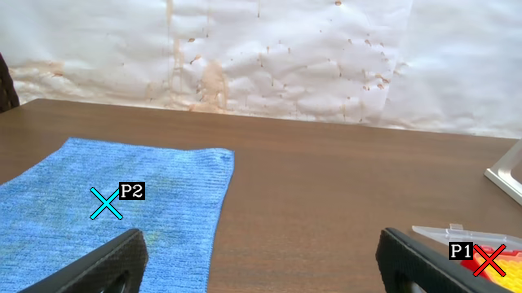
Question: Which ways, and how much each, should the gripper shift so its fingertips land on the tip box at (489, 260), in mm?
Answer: 206 mm right, 124 mm down and 109 mm forward

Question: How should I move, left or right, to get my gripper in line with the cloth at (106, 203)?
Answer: left

